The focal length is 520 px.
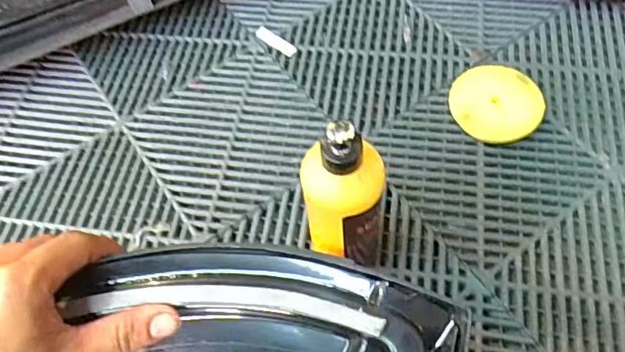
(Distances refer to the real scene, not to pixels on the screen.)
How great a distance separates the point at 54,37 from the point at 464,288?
59.0cm

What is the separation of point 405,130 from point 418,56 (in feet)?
0.361

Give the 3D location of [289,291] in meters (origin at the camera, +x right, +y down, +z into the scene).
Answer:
(-0.013, 0.066, 0.299)

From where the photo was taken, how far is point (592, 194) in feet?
1.793

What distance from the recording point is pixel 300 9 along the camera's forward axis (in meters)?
0.704

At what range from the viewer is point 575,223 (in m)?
0.533

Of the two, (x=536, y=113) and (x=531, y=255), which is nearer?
(x=531, y=255)

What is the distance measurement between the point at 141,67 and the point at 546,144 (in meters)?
0.500

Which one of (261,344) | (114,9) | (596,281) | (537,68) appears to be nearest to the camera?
(261,344)

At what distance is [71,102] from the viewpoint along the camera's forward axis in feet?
2.144

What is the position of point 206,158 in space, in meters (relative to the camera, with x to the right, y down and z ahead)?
(-0.121, -0.020, 0.598)

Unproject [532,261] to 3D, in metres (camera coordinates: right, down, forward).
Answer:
(0.217, 0.084, 0.516)

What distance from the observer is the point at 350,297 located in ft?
0.969

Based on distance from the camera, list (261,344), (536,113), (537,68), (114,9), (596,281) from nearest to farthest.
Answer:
(261,344) → (596,281) → (536,113) → (537,68) → (114,9)

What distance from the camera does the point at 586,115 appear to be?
0.594 m

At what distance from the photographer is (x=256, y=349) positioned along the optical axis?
31.5 centimetres

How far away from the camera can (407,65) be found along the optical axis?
25.46 inches

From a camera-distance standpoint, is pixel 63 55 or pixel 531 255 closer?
pixel 531 255

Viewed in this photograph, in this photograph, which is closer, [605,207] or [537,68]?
[605,207]

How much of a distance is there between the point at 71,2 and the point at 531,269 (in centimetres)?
64.4

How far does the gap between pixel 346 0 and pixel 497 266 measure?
0.403m

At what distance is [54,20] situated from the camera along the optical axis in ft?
2.239

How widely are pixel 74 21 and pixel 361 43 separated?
376 mm
